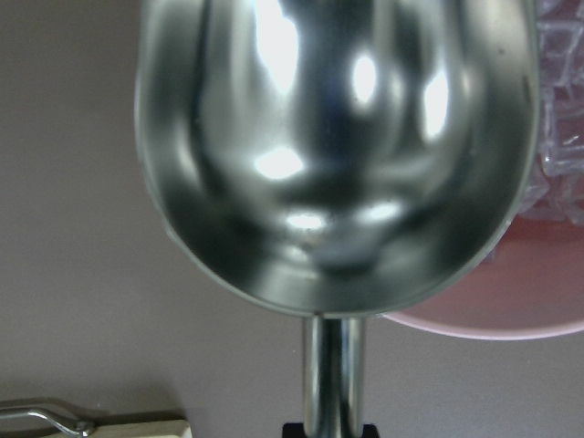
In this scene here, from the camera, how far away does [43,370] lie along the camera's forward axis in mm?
266

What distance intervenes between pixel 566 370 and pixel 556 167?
14.0 cm

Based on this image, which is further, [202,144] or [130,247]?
[130,247]

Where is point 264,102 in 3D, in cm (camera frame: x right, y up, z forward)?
(-0.7, 2.9, 10.8)

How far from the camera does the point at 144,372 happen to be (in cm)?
26.0

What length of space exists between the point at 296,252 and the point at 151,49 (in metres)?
0.060

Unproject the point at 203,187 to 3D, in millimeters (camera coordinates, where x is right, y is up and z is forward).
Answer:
(-23, 8, 107)

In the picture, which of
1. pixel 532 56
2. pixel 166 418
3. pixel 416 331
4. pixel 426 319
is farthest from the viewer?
pixel 166 418

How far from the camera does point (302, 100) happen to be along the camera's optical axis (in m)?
0.107

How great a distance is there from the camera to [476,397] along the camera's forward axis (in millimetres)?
246

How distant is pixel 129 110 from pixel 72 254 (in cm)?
9.3

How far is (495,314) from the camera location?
14.9 cm

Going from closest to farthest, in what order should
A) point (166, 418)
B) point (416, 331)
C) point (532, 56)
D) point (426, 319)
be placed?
point (532, 56) < point (426, 319) < point (416, 331) < point (166, 418)

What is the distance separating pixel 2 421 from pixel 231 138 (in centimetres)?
27.9

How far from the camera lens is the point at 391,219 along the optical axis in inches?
4.24

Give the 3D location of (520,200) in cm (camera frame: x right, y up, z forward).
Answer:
(5.4, 0.4, 10.0)

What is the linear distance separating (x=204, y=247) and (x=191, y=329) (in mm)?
165

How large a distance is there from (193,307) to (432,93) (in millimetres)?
194

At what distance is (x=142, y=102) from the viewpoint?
0.102m

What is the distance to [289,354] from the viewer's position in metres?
0.251

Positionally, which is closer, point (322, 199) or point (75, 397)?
point (322, 199)

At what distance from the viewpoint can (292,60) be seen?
106 mm
